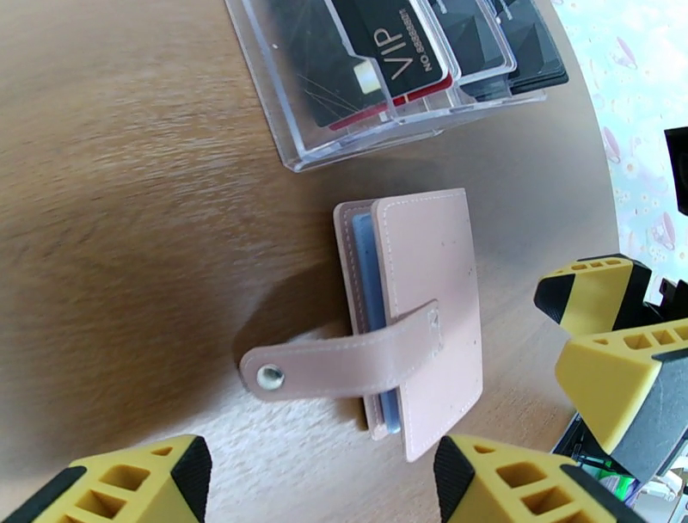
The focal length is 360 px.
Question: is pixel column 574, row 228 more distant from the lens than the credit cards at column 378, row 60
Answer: Yes.

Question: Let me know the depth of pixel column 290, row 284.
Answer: It's about 13 centimetres away.

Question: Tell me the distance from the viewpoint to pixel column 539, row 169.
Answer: The camera is 25 centimetres from pixel column 539, row 169.

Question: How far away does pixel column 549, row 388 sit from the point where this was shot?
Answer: 26 centimetres from the camera.

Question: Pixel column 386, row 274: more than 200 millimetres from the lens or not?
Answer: No.

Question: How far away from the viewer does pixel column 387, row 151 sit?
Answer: It's 16 centimetres away.

